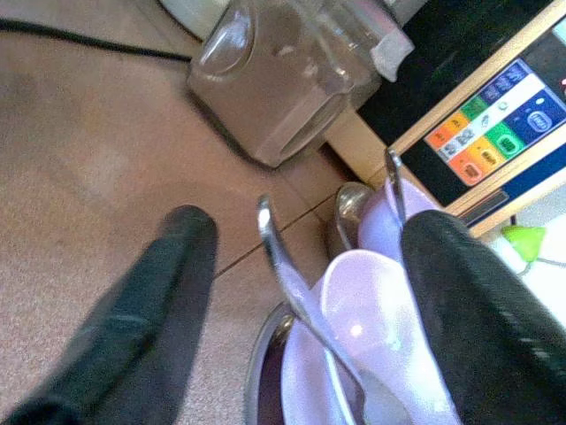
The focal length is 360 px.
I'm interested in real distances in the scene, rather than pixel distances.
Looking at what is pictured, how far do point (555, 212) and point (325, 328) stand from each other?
1.648 feet

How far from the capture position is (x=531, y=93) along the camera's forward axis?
0.308m

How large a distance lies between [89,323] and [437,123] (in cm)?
35.4

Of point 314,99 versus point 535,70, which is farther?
point 535,70

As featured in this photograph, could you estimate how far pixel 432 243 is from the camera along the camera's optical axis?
3.43 inches

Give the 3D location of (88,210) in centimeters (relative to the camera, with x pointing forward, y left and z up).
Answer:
(17.5, 9.6, 0.1)

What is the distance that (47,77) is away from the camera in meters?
0.213

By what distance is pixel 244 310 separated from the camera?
200 millimetres

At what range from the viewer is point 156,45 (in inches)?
12.81

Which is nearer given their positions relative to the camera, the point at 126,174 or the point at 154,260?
the point at 154,260

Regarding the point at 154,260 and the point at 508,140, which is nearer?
the point at 154,260

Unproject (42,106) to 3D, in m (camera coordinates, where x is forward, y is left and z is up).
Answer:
(0.196, 0.134, 0.059)

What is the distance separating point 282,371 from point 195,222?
0.084 metres

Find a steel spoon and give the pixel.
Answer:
(293,293)

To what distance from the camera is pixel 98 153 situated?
20.2cm

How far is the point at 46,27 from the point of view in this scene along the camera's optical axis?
23.7cm

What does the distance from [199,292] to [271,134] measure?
8.12 inches

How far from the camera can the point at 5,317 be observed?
0.128 metres
